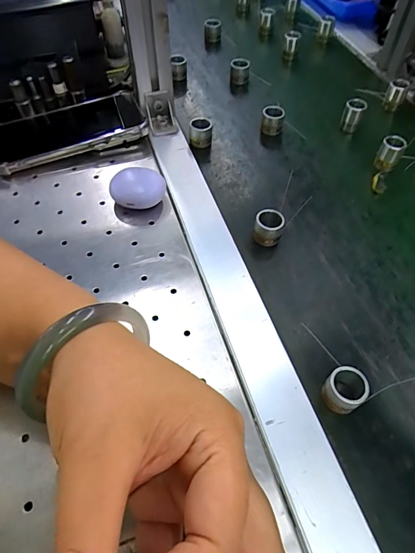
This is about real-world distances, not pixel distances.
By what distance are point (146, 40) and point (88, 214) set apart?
0.601 feet

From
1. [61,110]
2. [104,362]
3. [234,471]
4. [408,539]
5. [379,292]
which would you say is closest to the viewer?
[234,471]

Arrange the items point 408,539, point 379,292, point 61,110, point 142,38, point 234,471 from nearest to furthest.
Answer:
point 234,471
point 408,539
point 379,292
point 142,38
point 61,110

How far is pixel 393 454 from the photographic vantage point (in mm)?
243

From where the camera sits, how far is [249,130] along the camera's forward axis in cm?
44.4

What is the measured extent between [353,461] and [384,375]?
0.220ft

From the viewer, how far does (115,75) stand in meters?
0.47

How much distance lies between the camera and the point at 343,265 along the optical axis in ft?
1.10

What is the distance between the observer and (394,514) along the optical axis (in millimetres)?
224

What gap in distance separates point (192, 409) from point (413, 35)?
1.743 feet

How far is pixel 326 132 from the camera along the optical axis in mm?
451

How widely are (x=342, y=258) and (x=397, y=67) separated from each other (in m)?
0.32

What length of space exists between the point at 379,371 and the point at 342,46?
1.650ft

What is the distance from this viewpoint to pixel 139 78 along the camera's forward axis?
401mm

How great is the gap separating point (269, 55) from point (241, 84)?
148 millimetres

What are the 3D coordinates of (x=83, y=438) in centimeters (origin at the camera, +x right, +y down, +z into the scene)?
(-4.5, 5.8, 13.6)

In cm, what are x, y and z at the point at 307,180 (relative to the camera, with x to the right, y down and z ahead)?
(10.3, -9.9, 39.1)

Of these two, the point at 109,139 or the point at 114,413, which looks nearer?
the point at 114,413

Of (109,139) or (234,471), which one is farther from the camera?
(109,139)

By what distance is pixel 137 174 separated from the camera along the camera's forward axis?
0.36 metres

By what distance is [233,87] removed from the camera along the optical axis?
49.1 cm

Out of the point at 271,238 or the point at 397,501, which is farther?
the point at 271,238

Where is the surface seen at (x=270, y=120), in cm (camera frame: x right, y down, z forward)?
(7.1, -17.6, 42.8)
